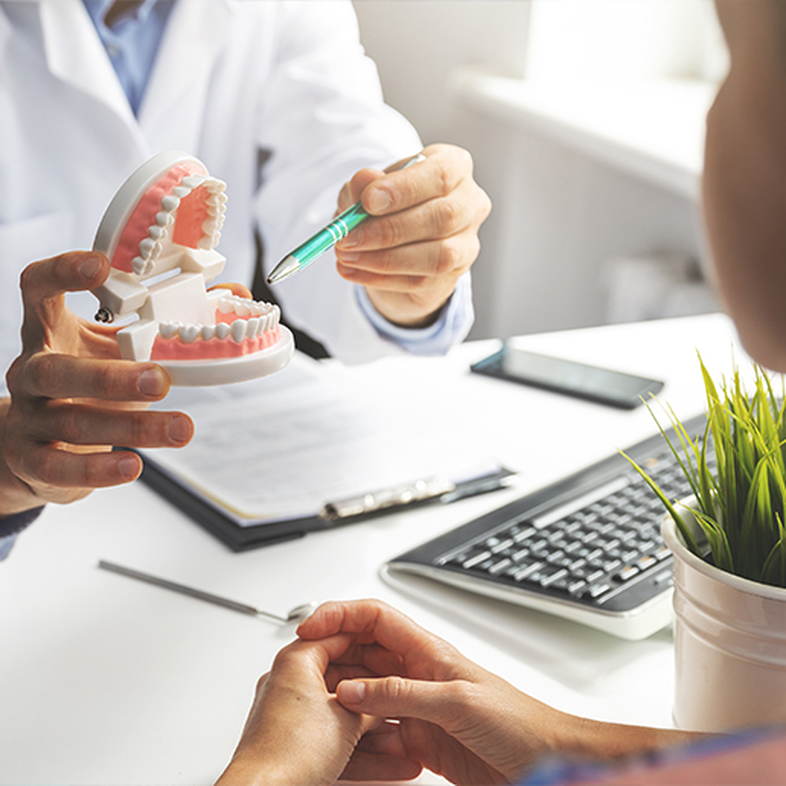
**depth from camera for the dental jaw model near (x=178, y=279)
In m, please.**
0.69

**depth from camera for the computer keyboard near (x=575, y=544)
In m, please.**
0.83

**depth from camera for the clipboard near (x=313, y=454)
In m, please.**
0.97

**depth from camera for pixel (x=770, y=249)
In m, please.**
0.51

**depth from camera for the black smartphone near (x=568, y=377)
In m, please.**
1.14

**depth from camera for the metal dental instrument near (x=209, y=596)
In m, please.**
0.82

